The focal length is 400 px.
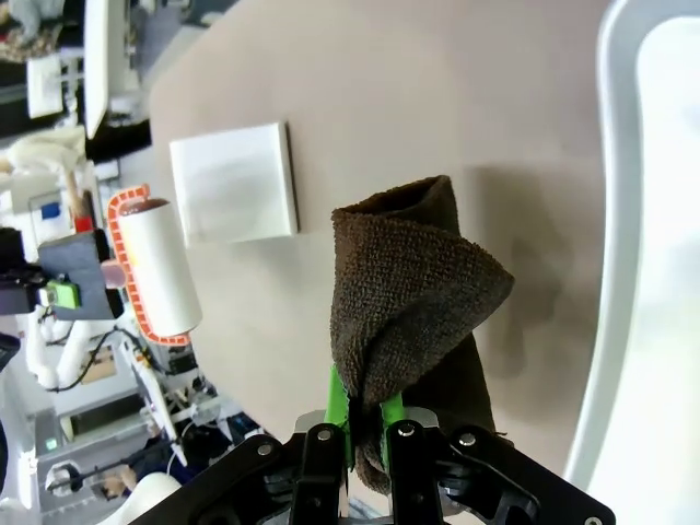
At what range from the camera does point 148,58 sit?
2.397m

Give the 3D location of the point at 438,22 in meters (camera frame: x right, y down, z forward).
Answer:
(0.056, -0.157, 0.216)

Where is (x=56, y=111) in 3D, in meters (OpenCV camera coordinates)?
(-3.195, -1.730, 3.256)

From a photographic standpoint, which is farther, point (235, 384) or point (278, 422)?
point (235, 384)

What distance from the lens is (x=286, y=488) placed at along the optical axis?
9.4 centimetres

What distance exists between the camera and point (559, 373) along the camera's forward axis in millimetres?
217

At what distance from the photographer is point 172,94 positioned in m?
0.574

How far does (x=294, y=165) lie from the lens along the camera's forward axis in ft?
1.202

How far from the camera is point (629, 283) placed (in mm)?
164

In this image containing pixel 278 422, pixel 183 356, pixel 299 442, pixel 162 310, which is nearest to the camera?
pixel 299 442

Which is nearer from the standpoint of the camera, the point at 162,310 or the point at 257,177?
the point at 162,310

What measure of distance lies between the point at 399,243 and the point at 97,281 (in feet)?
0.996

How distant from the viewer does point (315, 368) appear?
43.1 centimetres

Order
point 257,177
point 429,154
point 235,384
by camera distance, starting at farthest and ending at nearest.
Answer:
point 235,384, point 257,177, point 429,154

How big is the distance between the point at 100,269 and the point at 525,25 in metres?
0.364

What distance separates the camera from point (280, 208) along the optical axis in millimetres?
369

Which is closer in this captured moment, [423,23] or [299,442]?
[299,442]

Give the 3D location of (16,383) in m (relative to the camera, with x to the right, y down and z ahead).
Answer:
(-4.277, 1.457, 3.683)

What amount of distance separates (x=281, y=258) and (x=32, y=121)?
485.3 centimetres

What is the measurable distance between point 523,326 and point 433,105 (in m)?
0.151

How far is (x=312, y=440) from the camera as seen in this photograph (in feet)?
0.321

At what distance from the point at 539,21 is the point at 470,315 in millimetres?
170

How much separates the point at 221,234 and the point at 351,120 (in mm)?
173
